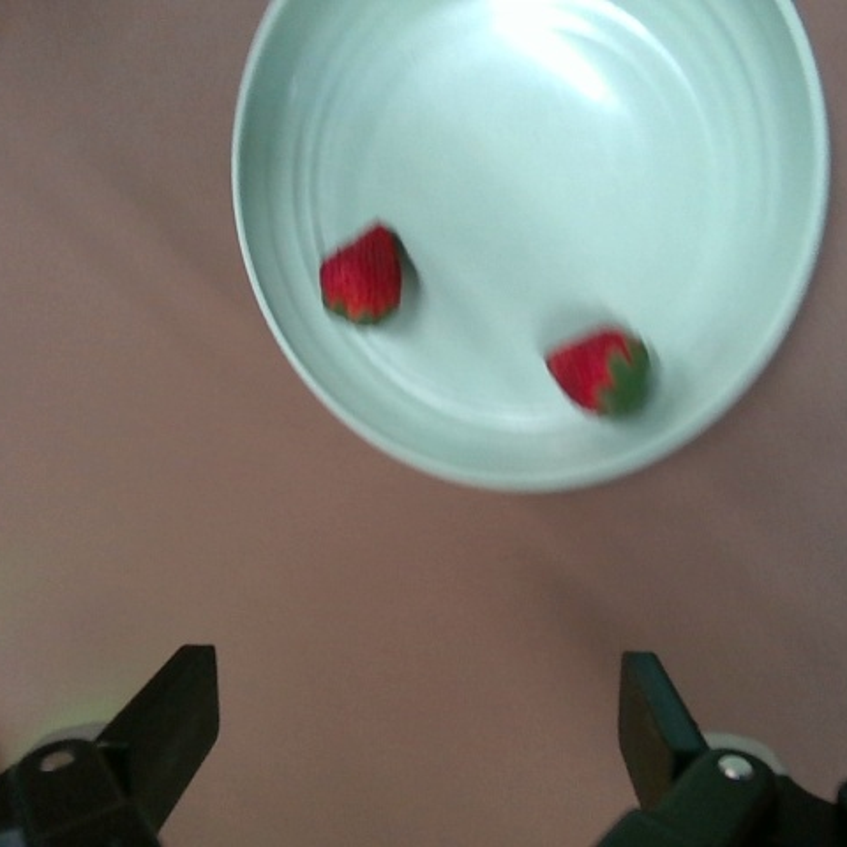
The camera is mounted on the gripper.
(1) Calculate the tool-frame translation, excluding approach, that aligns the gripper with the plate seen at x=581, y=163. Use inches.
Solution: right by 2.0; up by 5.8
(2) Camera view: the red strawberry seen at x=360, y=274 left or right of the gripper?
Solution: left
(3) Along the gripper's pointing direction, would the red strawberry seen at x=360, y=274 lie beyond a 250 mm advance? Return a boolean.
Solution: False
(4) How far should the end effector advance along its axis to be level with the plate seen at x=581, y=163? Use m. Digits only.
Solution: 0.078
